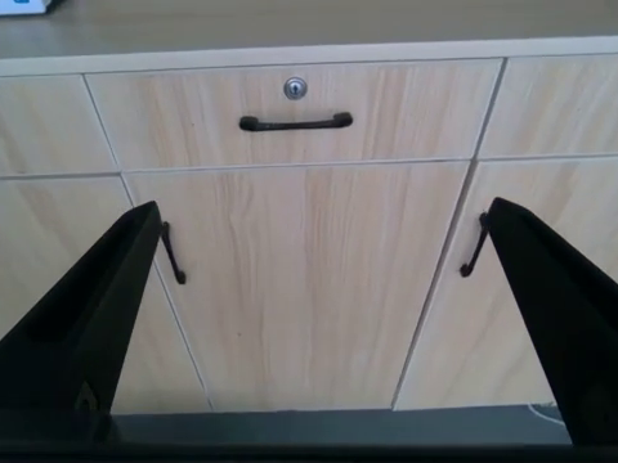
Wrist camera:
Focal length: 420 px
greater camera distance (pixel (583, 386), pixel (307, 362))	Pixel (307, 362)
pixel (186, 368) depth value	0.961 m
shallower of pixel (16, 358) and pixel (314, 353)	Pixel (16, 358)
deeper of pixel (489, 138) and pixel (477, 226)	Pixel (477, 226)
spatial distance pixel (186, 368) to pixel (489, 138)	0.794 m
